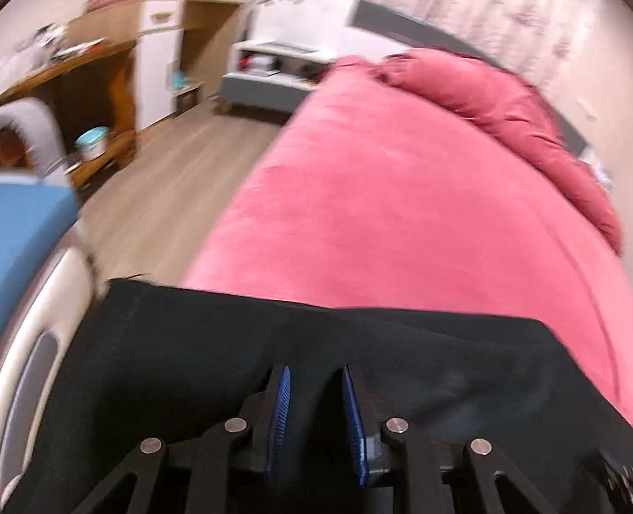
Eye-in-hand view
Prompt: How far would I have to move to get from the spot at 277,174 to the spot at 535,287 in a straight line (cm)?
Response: About 33.9 cm apart.

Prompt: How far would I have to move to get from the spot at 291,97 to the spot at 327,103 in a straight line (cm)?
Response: About 103.6 cm apart.

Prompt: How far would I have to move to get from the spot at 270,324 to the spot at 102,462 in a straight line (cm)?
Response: About 10.8 cm apart.

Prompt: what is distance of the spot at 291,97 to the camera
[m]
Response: That's 1.356 m.

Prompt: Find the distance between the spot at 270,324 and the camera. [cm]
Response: That's 13.3 cm.

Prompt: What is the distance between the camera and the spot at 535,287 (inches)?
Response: That's 10.9 in.

